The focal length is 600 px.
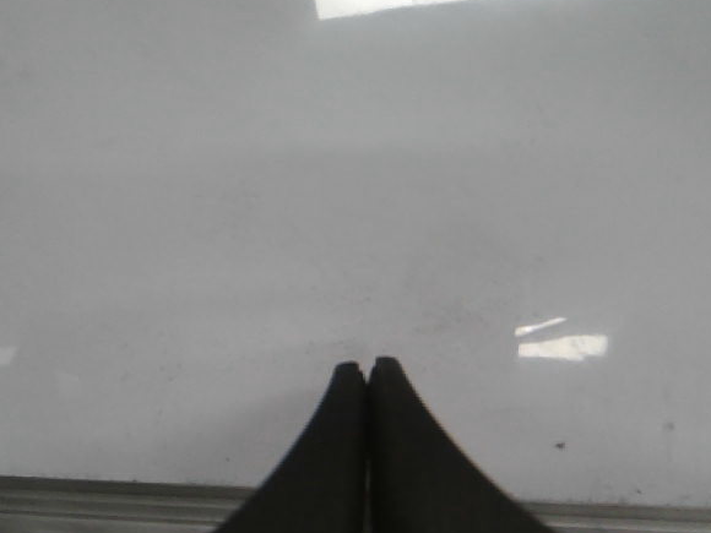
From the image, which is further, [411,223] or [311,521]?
[411,223]

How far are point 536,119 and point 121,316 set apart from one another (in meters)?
0.120

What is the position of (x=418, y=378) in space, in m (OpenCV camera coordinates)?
(0.016, 0.028, 0.151)

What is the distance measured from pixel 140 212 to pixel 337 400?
0.305 feet

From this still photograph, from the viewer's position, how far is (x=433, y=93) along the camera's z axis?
0.501 feet

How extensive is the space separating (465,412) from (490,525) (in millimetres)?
84

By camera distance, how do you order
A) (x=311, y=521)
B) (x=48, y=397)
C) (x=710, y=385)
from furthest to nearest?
(x=48, y=397)
(x=710, y=385)
(x=311, y=521)

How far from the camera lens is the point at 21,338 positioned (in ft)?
0.548

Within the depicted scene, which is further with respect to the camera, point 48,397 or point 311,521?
point 48,397

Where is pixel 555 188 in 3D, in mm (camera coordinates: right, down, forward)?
(50, -20, 148)

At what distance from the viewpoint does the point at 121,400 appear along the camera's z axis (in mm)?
161

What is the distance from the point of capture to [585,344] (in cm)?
14.6

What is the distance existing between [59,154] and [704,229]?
168mm

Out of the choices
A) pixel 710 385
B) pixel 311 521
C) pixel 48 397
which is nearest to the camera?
pixel 311 521

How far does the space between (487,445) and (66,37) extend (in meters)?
0.155

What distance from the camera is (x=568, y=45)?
148mm

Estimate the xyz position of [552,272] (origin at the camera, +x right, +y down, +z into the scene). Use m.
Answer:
(0.049, 0.001, 0.148)

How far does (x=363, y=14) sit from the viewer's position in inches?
6.11

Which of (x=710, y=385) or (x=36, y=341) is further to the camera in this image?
(x=36, y=341)

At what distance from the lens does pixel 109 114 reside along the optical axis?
164 millimetres

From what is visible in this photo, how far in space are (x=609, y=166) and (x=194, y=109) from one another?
10.8 centimetres

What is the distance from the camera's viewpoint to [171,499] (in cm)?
15.0

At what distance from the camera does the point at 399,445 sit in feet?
0.275
